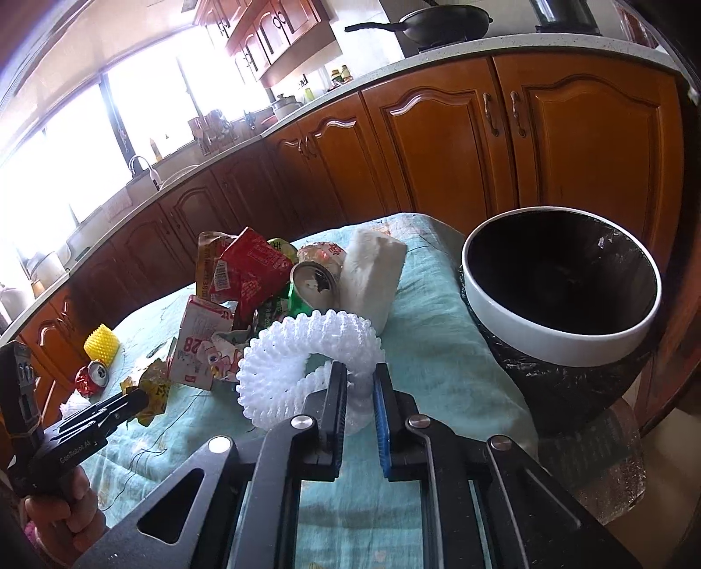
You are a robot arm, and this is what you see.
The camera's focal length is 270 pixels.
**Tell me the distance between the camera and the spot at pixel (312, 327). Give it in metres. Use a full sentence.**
The depth of the spot at pixel (312, 327) is 0.122 m.

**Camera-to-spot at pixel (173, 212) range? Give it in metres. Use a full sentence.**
In camera coordinates, the spot at pixel (173, 212) has a depth of 1.195 m.

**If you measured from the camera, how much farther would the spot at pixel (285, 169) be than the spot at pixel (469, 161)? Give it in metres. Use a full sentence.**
From the camera, the spot at pixel (285, 169) is more distant than the spot at pixel (469, 161) by 0.749 m.

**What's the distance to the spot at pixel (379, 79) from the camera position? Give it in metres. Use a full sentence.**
From where the picture was taken, the spot at pixel (379, 79) is about 0.598 m away.

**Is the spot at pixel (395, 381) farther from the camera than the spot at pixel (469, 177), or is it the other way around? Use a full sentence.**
Of the spot at pixel (395, 381) and the spot at pixel (469, 177), the more distant from the viewpoint is the spot at pixel (469, 177).

